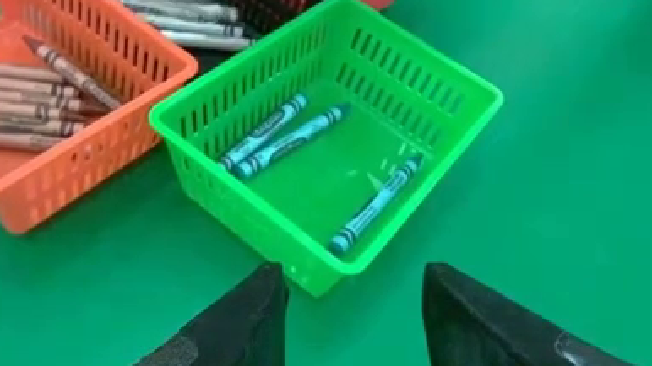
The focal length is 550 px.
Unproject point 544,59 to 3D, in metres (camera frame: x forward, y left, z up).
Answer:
(0.433, -0.169, 0.096)

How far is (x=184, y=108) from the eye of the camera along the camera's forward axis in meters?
0.244

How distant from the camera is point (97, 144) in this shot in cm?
22.9

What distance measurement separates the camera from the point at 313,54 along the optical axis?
0.321 metres

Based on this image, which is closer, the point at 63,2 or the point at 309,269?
the point at 309,269

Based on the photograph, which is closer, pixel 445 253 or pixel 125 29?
pixel 125 29

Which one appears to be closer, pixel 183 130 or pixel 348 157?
pixel 183 130

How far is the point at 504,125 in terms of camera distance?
375 mm

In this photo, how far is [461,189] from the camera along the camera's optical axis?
33.0 centimetres

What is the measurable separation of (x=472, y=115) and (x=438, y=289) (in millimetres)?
225

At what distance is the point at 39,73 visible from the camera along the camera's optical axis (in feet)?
0.936

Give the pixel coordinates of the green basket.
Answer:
(333, 139)

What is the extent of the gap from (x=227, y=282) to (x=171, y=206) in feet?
0.166

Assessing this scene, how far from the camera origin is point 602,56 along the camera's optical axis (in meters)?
0.456

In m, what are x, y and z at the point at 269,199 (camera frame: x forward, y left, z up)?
(0.287, 0.030, -0.009)

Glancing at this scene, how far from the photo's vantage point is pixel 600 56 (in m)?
0.456

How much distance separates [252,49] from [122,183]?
95 millimetres

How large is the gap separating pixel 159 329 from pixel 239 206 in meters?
0.065
